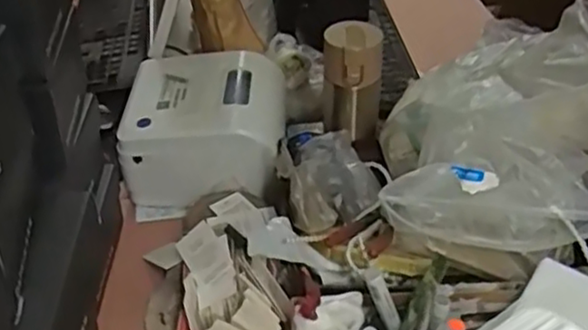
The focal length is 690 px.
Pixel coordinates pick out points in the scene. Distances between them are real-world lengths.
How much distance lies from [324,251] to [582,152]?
0.859ft

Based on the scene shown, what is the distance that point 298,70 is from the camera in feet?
3.143

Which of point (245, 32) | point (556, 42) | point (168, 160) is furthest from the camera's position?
point (245, 32)

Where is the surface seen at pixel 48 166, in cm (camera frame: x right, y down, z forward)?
(-21.5, 0.1, 59.6)

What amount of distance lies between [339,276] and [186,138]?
25.3 centimetres

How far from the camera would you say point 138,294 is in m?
0.772

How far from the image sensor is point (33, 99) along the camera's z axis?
545 millimetres

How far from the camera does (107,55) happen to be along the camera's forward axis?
1092 millimetres

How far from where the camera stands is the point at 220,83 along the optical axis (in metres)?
0.852

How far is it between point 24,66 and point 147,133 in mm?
286

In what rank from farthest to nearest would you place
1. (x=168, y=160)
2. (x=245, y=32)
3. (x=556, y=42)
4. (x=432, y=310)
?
(x=245, y=32)
(x=168, y=160)
(x=556, y=42)
(x=432, y=310)

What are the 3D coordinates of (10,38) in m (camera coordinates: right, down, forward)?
(-0.201, -0.090, 0.480)

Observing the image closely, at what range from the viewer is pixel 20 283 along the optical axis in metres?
0.507

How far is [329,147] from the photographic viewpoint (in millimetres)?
751

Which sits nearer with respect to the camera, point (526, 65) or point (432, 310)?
point (432, 310)

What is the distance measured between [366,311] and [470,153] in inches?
6.62

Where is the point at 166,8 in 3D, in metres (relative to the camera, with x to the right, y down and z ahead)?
(-0.176, -0.216, 0.939)

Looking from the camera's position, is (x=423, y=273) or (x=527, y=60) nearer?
(x=423, y=273)

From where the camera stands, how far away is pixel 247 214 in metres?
0.813

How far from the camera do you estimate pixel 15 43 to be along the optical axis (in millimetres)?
493

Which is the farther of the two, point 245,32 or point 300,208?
point 245,32

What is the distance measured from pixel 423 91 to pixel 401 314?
281mm

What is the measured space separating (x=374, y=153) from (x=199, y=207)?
21.7 centimetres
